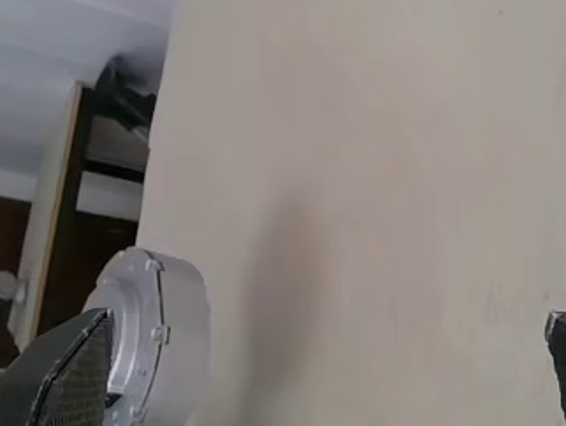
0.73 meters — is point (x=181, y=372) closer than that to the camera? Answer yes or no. Yes.
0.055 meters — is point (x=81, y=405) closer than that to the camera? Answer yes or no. No.
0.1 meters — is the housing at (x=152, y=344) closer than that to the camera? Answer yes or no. No.
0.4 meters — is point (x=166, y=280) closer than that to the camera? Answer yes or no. Yes.
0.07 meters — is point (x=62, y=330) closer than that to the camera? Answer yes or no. No.
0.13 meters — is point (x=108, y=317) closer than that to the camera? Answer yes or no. Yes.
